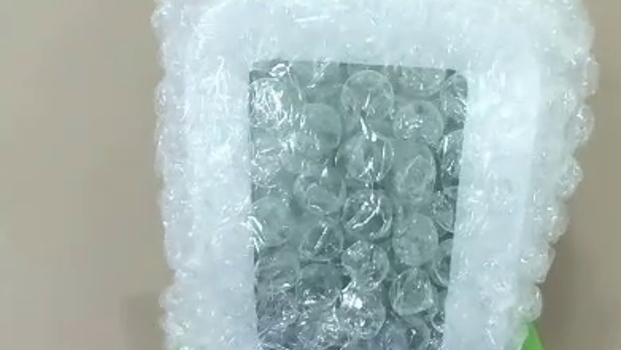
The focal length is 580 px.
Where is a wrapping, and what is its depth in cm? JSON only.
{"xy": [377, 118], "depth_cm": 10.1}
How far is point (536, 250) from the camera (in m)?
0.107
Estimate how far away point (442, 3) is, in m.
0.096
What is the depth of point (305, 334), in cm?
11.3
